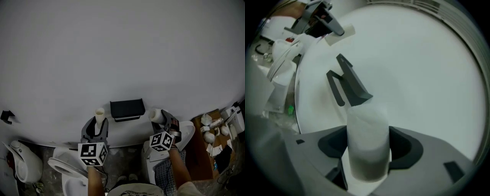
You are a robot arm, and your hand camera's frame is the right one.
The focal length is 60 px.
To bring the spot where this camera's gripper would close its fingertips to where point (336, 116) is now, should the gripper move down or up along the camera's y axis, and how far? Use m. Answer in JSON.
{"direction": "down", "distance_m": 0.034}

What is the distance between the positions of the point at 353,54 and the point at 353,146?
348 millimetres

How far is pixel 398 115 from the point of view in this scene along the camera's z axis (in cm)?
16.8

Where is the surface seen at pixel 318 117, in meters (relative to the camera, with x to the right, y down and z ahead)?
(-0.314, 0.124, 0.291)

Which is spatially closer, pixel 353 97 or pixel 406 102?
pixel 406 102

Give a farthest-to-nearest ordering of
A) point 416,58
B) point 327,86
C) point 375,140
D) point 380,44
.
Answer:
point 327,86 > point 380,44 > point 416,58 > point 375,140

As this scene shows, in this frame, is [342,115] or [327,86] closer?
[342,115]

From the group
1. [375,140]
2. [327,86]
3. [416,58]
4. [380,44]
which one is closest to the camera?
[375,140]

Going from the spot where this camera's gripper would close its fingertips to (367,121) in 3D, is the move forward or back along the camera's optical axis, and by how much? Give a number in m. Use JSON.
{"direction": "back", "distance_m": 0.037}

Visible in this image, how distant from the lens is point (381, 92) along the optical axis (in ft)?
0.636

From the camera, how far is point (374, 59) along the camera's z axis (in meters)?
0.210

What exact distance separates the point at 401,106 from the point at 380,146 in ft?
0.473

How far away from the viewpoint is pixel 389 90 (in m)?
0.185

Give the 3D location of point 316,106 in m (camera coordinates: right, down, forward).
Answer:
(-0.340, 0.058, 0.303)

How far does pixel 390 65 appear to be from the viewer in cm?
18.8

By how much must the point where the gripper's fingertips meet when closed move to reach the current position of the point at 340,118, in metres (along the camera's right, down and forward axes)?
(-0.116, 0.042, 0.131)

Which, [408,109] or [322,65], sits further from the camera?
[322,65]

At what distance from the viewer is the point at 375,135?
66 millimetres

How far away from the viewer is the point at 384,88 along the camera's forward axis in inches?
7.54

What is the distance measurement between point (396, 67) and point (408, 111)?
0.506 feet

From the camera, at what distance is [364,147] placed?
0.061 m

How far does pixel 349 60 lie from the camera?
0.819 ft

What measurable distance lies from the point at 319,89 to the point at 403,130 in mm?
437

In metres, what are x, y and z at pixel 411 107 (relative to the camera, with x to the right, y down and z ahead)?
(0.138, 0.029, 0.157)

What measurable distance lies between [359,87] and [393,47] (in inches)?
9.46

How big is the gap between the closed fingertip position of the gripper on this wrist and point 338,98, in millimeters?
110
